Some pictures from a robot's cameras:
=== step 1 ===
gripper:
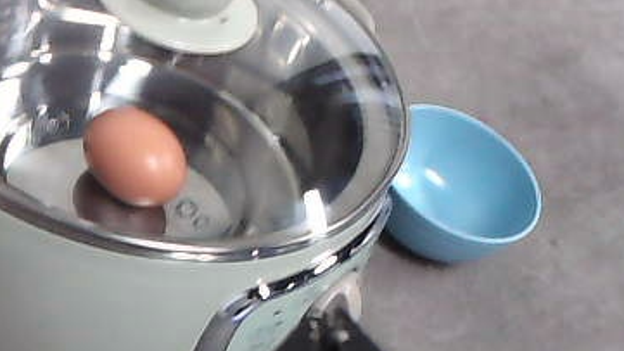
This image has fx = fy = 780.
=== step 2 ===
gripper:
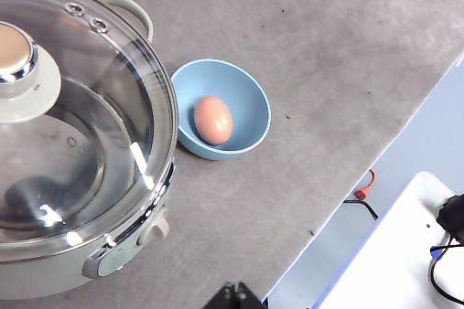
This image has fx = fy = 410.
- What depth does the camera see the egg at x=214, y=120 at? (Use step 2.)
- around 46.9 centimeters
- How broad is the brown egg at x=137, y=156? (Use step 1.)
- around 5.5 centimeters
